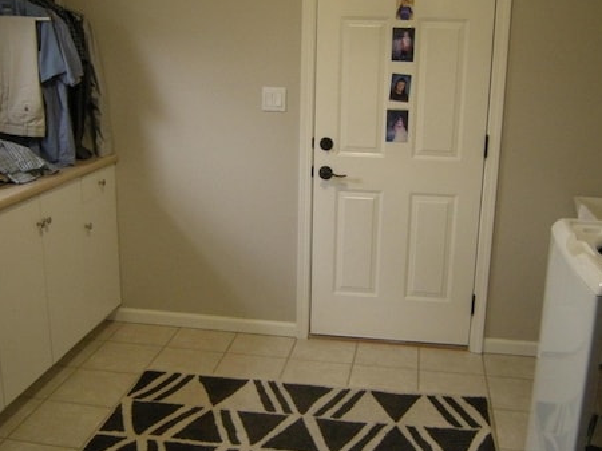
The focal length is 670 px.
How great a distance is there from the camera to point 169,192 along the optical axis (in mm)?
3398

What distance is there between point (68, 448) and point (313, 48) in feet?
6.40

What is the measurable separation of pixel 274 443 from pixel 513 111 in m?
1.75

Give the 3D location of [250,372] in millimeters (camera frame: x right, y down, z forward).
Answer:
(-231, 679, 3124)

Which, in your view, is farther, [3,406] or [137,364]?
[137,364]

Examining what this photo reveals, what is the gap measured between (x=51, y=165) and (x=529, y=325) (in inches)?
92.0

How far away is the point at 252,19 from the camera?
3.08 metres

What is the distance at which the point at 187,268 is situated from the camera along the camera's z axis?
3.50m

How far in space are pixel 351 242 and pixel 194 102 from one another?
102 cm

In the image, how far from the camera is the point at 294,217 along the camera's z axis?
130 inches

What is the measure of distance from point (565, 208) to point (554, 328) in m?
1.19

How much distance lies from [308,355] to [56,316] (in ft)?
3.84

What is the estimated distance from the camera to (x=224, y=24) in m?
3.12

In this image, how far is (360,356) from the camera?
328 centimetres

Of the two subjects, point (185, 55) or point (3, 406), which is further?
point (185, 55)

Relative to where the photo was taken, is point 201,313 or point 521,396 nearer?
point 521,396

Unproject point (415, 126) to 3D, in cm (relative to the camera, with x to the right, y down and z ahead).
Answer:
(53, -46, 309)

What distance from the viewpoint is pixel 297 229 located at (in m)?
3.32

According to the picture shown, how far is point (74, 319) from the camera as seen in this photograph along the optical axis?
3.09 metres

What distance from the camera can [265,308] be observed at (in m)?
3.47

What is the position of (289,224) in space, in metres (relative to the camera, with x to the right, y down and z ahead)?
(-0.06, -0.01, 3.32)
